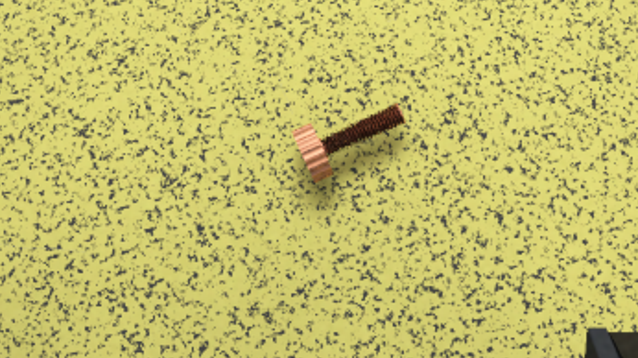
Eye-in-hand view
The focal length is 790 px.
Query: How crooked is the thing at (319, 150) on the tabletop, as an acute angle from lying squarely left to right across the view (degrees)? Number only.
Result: 23
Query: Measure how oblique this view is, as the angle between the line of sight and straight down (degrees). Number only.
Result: 17
